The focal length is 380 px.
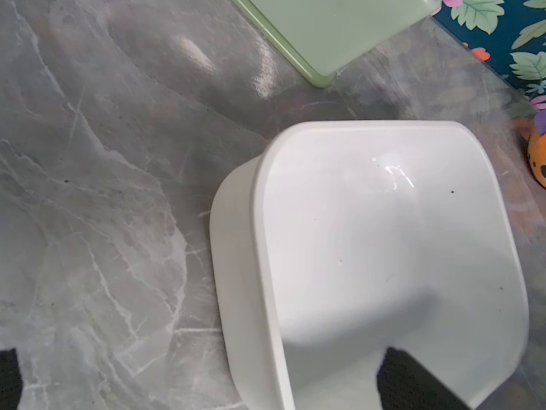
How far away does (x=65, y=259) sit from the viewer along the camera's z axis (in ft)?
0.573

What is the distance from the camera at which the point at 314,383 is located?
10.45 inches

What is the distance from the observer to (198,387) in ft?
0.705

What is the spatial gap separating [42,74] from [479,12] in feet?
1.666

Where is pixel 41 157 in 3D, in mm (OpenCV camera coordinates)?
(-117, -22, 171)

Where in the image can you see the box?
(234,283)

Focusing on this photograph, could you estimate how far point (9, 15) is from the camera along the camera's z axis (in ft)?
0.545

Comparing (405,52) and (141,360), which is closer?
(141,360)

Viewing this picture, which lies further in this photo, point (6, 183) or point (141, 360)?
point (141, 360)

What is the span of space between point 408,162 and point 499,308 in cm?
12.3

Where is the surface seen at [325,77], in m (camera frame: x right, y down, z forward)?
(0.041, -0.099, 0.308)

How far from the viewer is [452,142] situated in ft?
1.024

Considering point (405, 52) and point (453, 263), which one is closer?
point (453, 263)

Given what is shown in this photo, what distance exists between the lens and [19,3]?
169 mm

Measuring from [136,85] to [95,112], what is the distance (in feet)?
0.100

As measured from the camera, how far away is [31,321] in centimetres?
16.3

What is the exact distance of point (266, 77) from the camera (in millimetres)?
276

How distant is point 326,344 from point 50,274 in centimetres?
18.4
